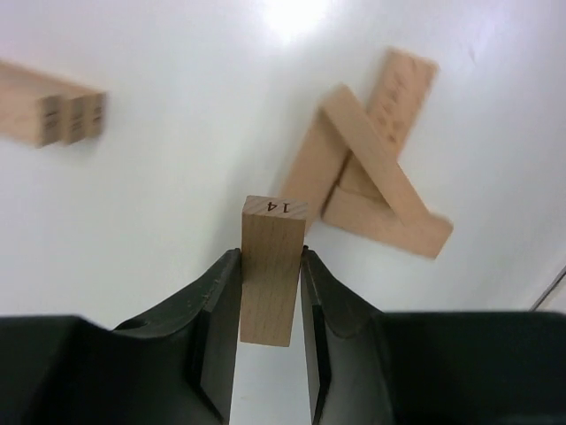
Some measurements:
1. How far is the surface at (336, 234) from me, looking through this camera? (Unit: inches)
8.9 inches.
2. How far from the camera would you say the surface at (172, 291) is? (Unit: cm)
25.3 centimetres.
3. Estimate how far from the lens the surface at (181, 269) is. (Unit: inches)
9.6 inches.
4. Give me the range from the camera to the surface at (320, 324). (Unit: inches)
2.8 inches.
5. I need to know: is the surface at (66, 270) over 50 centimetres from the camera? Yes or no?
No.
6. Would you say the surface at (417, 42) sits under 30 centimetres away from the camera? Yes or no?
Yes.
